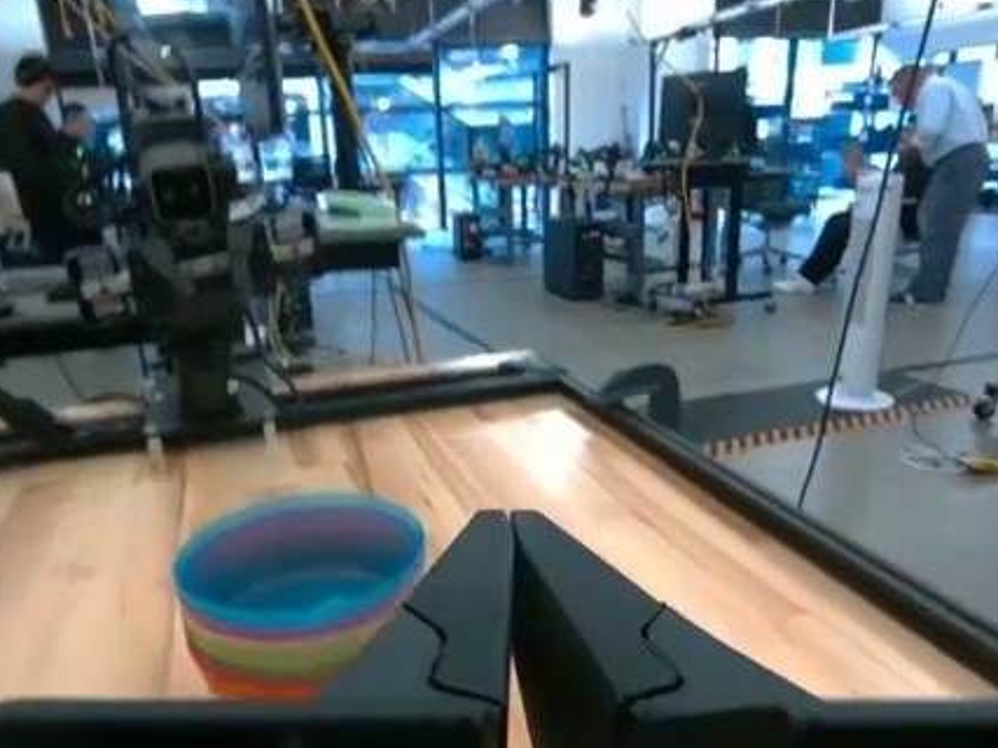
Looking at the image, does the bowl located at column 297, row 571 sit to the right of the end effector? no
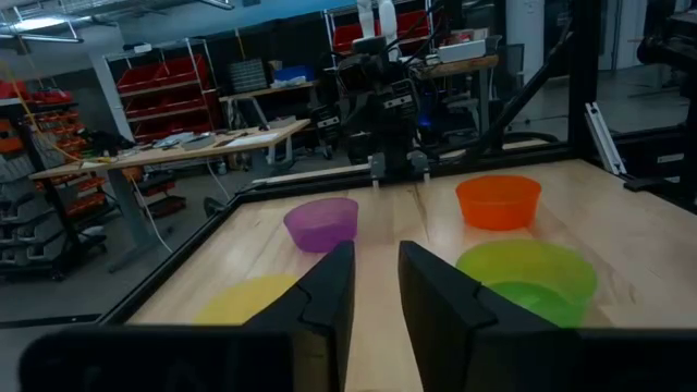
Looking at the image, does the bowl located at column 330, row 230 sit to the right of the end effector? no
